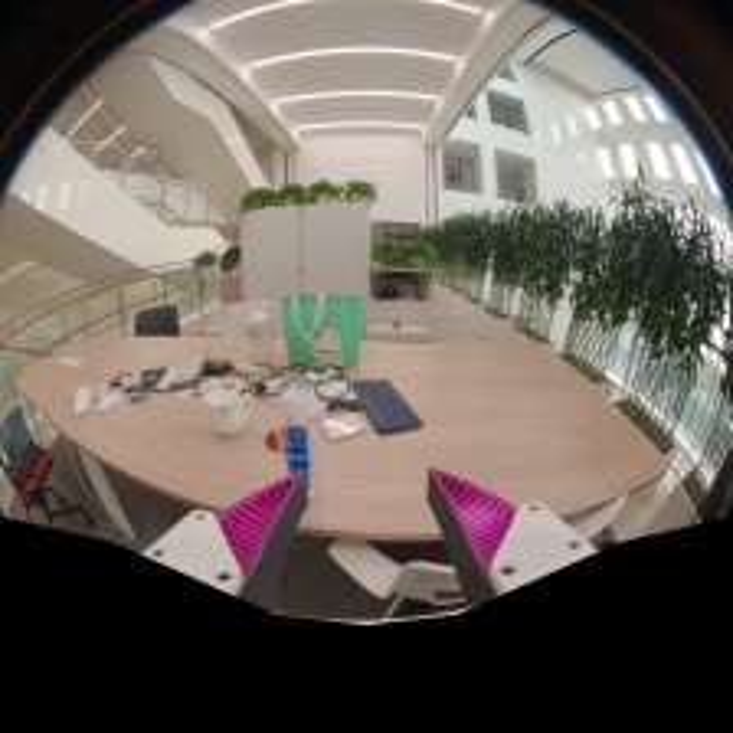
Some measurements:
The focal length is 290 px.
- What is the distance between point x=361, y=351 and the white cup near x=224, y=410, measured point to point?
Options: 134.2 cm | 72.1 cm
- 72.1 cm
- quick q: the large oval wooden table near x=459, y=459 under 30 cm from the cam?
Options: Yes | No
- No
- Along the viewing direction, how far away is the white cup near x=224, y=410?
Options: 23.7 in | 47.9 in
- 23.7 in
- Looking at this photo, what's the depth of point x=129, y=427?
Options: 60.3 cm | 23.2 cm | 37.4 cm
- 60.3 cm
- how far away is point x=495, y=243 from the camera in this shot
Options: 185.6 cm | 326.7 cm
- 326.7 cm
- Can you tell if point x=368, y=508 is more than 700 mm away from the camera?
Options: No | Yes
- No
